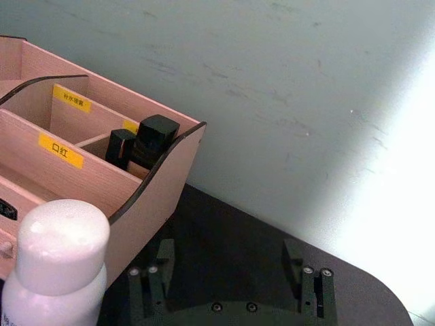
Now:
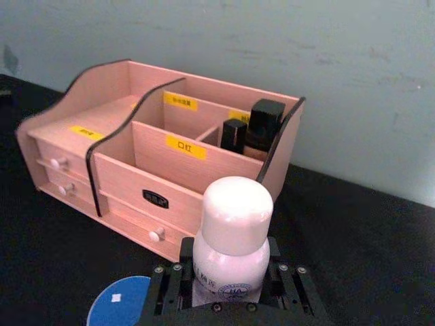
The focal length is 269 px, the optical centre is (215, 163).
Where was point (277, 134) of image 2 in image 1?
[163, 154]
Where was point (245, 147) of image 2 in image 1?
[130, 162]
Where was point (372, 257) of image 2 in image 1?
[244, 289]
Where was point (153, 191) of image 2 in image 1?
[0, 197]
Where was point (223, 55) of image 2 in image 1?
[139, 62]
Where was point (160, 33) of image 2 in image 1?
[74, 22]
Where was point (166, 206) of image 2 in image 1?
[14, 218]
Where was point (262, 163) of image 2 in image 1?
[140, 182]
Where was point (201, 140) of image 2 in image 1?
[83, 145]
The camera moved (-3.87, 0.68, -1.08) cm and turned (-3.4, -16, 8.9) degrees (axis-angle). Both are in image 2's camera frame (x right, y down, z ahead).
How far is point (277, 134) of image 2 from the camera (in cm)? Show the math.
In image 1: (163, 154)
Lens distortion: small
Without the rotation = (163, 154) rotated by (3.4, 16, -8.9) degrees = (236, 140)
Disparity in x = 236 − 277 = -41 px
Pixels from centre = 236 − 215 = 21 px
Depth = (focal length × move right − pixels from centre × move ahead) / disparity = (269 × (-3.87) − 21 × (-1.08)) / (-41) = (-1041.03 − (-22.68)) / (-41) = -1018.35 / (-41) = 24.8 cm
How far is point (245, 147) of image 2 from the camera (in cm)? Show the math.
In image 1: (130, 162)
Lens distortion: small
Without the rotation = (130, 162) rotated by (3.4, 16, -8.9) degrees = (207, 153)
Disparity in x = 207 − 245 = -38 px
Pixels from centre = 207 − 215 = -8 px
Depth = (focal length × move right − pixels from centre × move ahead) / disparity = (269 × (-3.87) − (-8) × (-1.08)) / (-38) = (-1041.03 − 8.64) / (-38) = -1049.67 / (-38) = 27.6 cm
